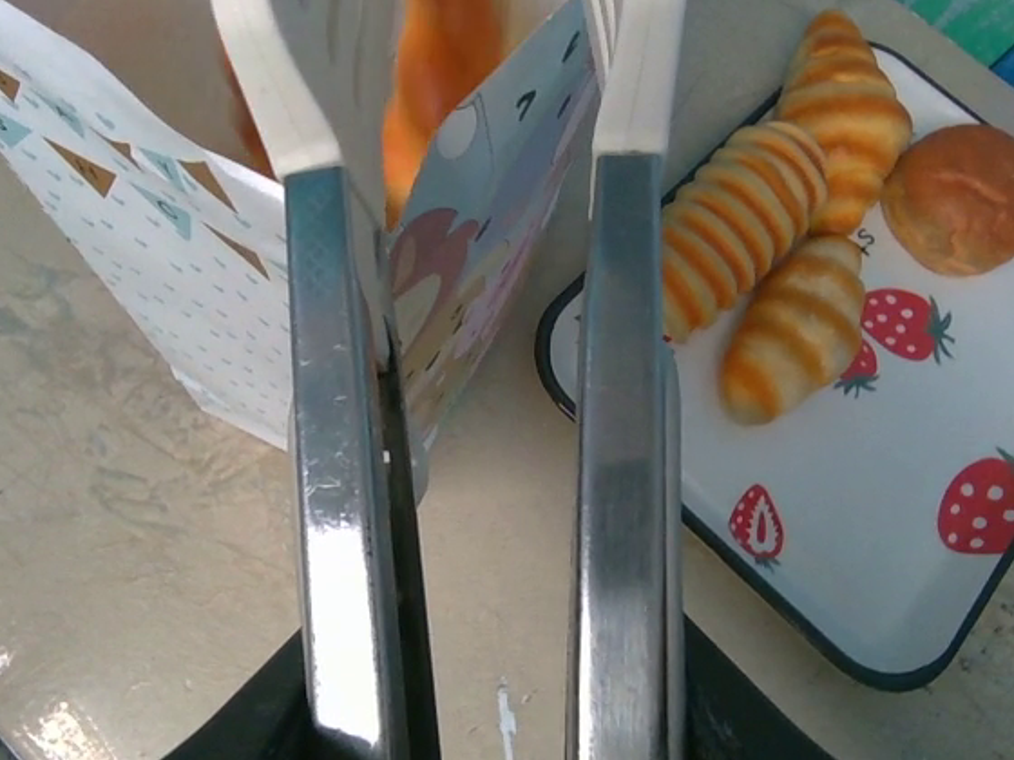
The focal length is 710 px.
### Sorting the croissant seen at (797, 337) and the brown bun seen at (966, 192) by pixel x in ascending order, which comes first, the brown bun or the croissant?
the croissant

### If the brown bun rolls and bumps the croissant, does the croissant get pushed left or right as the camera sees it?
left

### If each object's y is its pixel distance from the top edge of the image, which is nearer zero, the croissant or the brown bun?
the brown bun

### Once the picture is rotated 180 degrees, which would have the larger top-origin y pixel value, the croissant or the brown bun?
the brown bun

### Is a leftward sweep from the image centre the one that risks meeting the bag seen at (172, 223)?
yes

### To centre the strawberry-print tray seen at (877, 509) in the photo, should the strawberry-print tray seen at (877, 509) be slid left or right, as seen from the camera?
left

